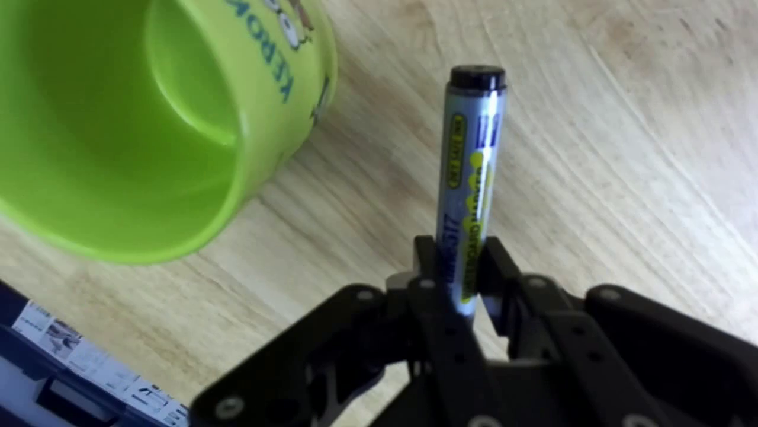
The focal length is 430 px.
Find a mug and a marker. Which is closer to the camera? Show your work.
Mug: at (269, 112), depth ~ 10.5 cm
Marker: at (471, 171), depth ~ 14.0 cm
Depths: 10.5 < 14.0
Answer: mug
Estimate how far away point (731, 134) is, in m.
0.171
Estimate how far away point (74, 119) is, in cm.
14.1
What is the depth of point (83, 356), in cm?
63.3
